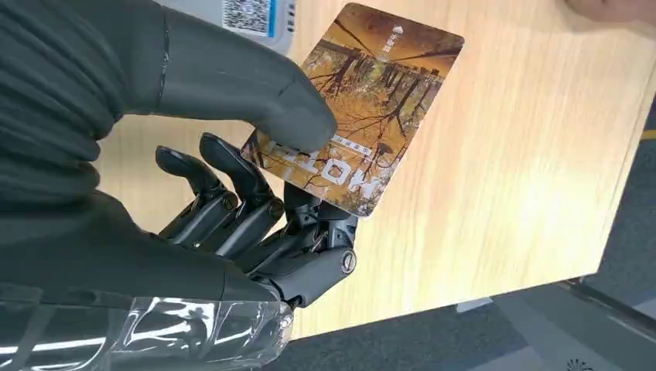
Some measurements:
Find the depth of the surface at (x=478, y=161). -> 11.3 in
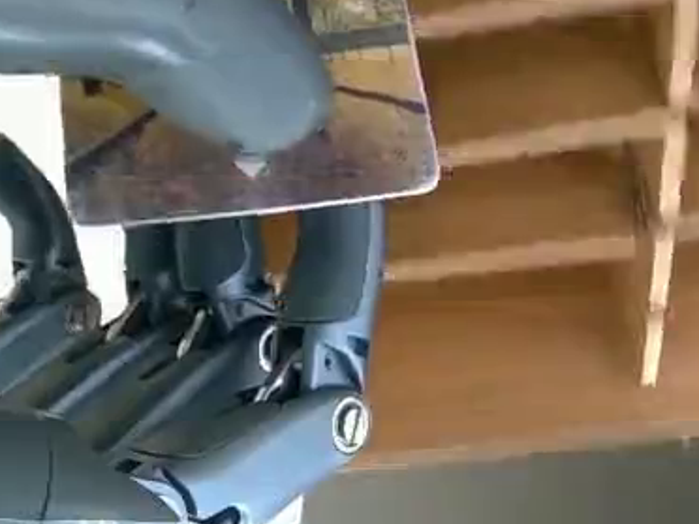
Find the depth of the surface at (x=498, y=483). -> 12.2 in
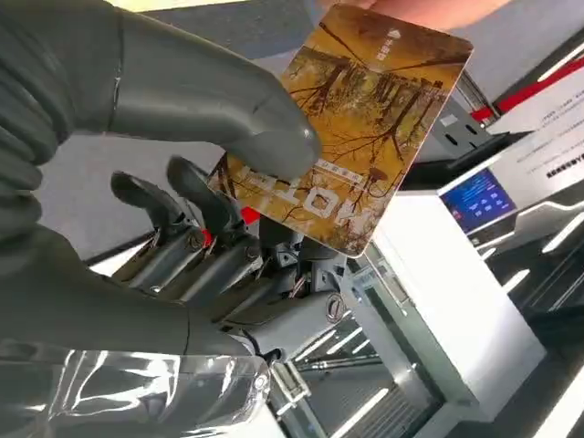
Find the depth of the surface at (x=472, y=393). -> 106.1 in
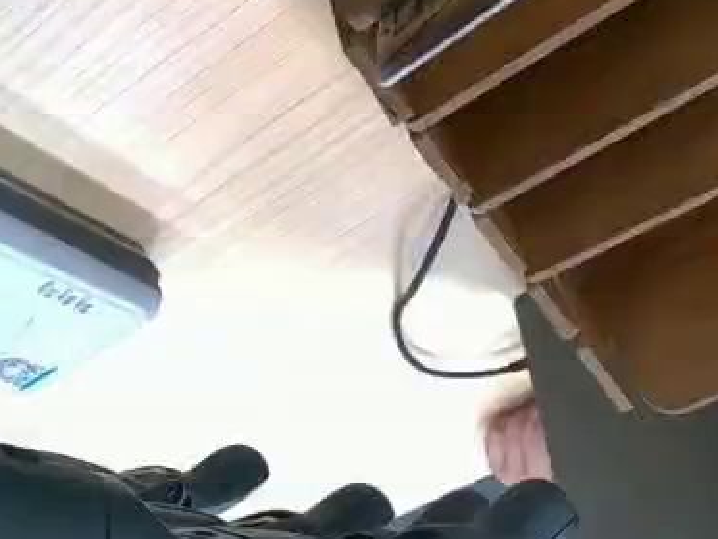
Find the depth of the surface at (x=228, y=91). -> 11.5 in
